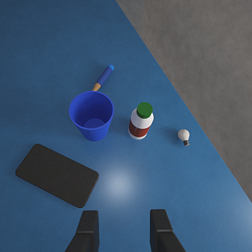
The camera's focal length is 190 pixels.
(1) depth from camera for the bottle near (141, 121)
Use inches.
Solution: 14.8 inches.
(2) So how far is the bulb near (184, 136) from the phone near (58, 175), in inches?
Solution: 11.3 inches.
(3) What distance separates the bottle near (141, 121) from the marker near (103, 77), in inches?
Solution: 7.4 inches.
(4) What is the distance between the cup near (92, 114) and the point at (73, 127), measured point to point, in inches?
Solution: 2.1 inches.
